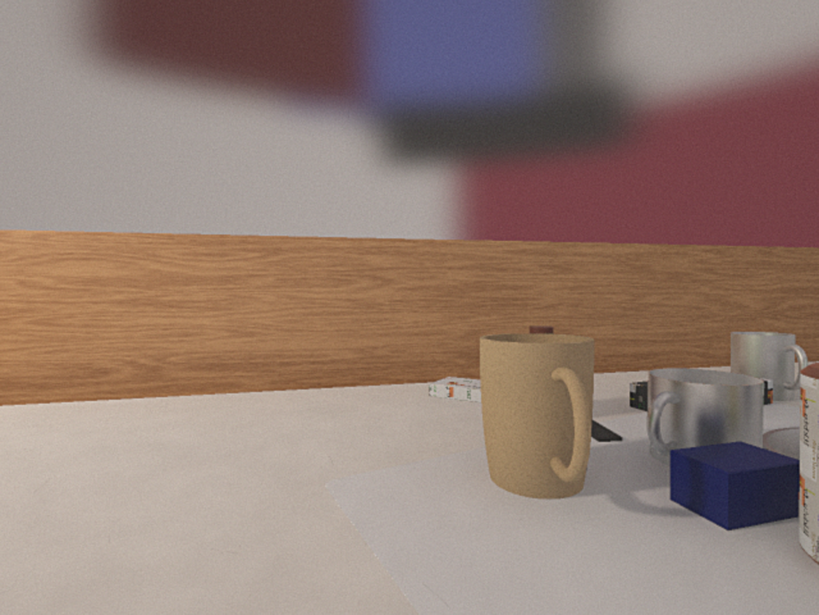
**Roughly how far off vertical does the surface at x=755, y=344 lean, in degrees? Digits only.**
0

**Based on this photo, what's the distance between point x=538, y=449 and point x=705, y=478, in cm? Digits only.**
10.9

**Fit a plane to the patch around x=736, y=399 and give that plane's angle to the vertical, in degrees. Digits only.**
0

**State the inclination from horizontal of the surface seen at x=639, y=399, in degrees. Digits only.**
90

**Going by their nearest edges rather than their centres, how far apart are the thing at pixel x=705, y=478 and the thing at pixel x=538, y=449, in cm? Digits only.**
5.4

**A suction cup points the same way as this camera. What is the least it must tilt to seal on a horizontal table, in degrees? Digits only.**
89

